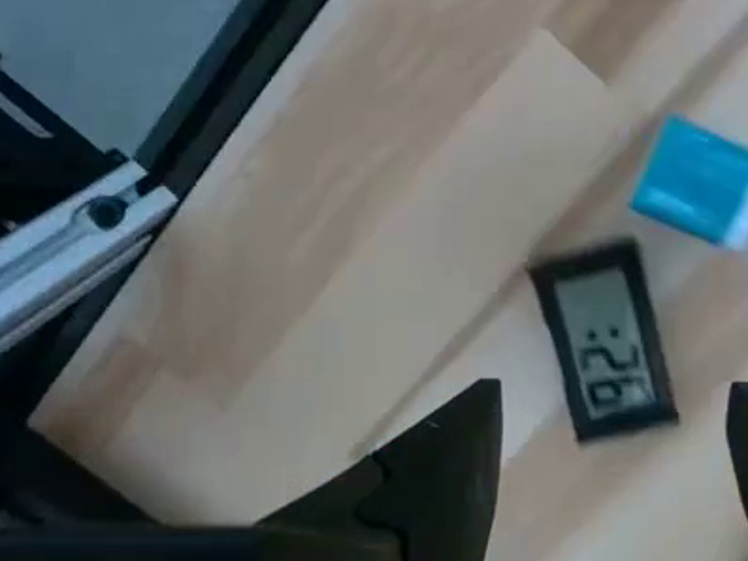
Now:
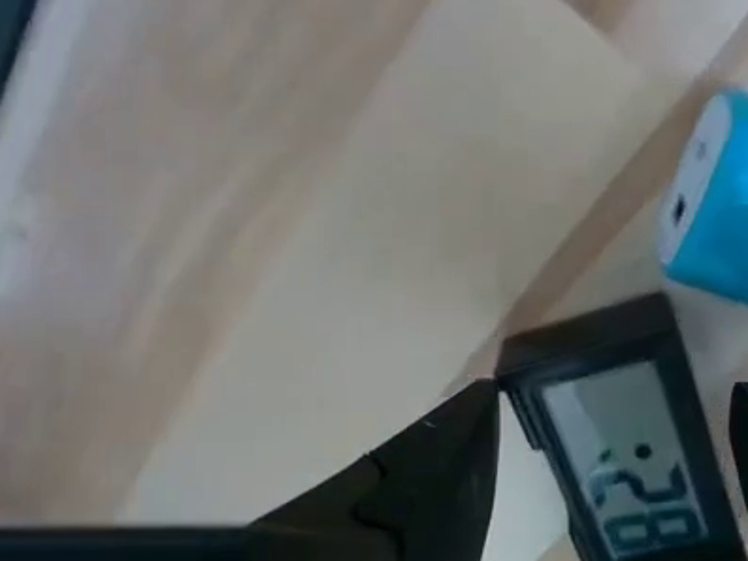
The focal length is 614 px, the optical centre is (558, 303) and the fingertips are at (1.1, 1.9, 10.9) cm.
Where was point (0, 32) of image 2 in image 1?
[272, 53]
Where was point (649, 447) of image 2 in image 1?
[617, 330]
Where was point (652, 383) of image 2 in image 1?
[621, 284]
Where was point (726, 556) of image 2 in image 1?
[664, 413]
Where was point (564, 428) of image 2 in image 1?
[566, 313]
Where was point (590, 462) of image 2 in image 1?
[581, 339]
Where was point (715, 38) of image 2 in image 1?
[666, 90]
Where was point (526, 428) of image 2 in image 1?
[543, 311]
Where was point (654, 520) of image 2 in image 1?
[619, 384]
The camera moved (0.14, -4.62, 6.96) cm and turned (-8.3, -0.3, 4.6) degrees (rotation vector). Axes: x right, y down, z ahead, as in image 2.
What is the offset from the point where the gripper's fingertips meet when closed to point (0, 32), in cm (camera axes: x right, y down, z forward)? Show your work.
Same point in image 1: (272, 53)
Lens distortion: small
Without the rotation = (272, 53) rotated by (8.3, 0.3, -4.6) degrees = (232, -31)
Shift in x = 232 − 0 = 232 px
Pixels from centre = 232 − 558 = -326 px
Depth = (focal length × move right − pixels from centre × move ahead) / shift = (614 × 0.14 − (-326) × 6.96) / 232 = (85.96 − (-2268.96)) / 232 = 2354.92 / 232 = 10.2 cm
Right of the camera = (x − centre x) × depth / focal length = (0 − 558) × 10.2 / 614 = -9.3 cm
Down from the camera = (y − centre y) × depth / focal length = (32 − 303) × 10.2 / 614 = -4.5 cm
Offset = (right, down, depth) − fingertips = (-9.3, -4.5, 10.2) − (1.1, 1.9, 10.9) = (-10.4, -6.4, -0.7) cm
Would closing now pinch that exact spot? no
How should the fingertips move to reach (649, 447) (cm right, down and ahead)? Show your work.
Same point in image 1: (617, 330)
Lens distortion: small
Without the rotation = (617, 330) rotated by (8.3, 0.3, -4.6) degrees = (619, 236)
Shift in y = 236 − 447 = -211 px
Pixels from centre = 236 − 303 = -67 px
Depth = (focal length × move down − pixels from centre × move ahead) / shift = (614 × (-4.62) − (-67) × 6.96) / (-211) = (-2836.68 − (-466.32)) / (-211) = -2370.36 / (-211) = 11.2 cm
Right of the camera = (x − centre x) × depth / focal length = (649 − 558) × 11.2 / 614 = 1.7 cm
Down from the camera = (y − centre y) × depth / focal length = (447 − 303) × 11.2 / 614 = 2.6 cm
Offset = (right, down, depth) − fingertips = (1.7, 2.6, 11.2) − (1.1, 1.9, 10.9) = (0.6, 0.7, 0.3) cm
Would closing now pinch that exact spot? yes
